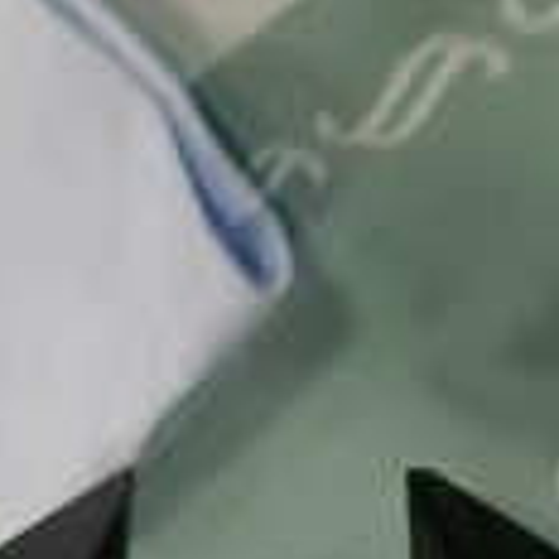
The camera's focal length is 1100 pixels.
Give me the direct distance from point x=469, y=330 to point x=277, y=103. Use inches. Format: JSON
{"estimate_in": 2}

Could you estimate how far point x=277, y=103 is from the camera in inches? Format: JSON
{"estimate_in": 7}

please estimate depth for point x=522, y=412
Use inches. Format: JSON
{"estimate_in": 7}

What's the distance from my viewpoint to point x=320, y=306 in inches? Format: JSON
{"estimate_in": 8}

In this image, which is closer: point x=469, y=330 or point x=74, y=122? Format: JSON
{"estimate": "point x=469, y=330"}

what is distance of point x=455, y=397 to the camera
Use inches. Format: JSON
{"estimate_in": 7}

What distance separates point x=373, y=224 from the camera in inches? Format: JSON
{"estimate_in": 7}

